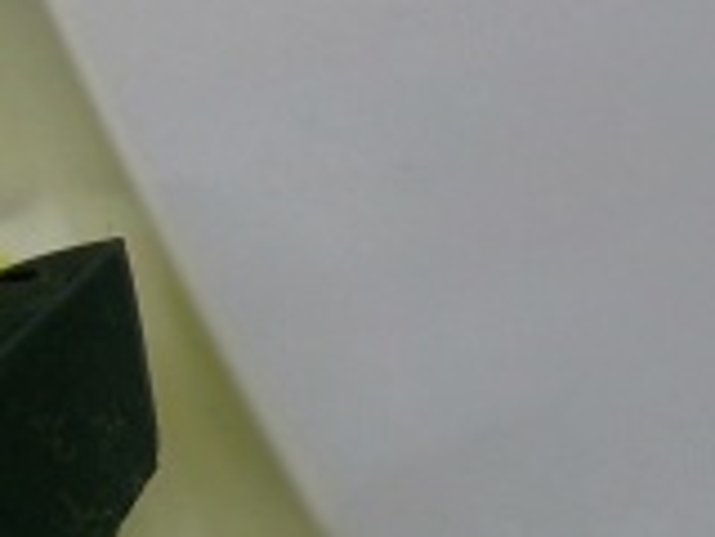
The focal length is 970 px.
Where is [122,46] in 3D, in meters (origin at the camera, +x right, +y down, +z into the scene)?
(-0.075, -0.072, 0.347)

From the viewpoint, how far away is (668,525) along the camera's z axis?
233 millimetres

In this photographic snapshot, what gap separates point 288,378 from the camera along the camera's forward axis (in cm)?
26.0

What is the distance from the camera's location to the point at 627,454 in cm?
24.7

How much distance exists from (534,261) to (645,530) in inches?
3.59

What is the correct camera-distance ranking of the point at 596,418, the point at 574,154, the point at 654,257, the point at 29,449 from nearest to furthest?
1. the point at 29,449
2. the point at 596,418
3. the point at 654,257
4. the point at 574,154

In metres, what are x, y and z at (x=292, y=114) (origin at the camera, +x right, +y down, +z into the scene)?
(-0.019, -0.049, 0.328)

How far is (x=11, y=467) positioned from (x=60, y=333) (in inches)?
0.49

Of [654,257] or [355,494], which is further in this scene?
[654,257]

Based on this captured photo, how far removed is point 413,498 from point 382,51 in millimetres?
176

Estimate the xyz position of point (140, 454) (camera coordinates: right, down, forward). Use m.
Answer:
(-0.020, 0.018, 0.095)

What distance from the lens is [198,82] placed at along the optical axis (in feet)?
1.103

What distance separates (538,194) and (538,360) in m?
0.066

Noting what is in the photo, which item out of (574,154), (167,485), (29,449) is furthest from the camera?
(574,154)

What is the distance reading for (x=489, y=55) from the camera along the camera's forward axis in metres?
0.355

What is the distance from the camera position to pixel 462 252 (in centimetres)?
29.1

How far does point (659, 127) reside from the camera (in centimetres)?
33.4

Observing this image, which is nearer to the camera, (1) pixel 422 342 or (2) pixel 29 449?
(2) pixel 29 449

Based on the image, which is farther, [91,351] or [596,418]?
[596,418]

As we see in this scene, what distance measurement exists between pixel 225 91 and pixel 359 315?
101mm

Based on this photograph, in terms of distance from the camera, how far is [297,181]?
308 mm

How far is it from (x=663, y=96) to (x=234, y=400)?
248 millimetres

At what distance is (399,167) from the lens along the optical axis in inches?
12.36
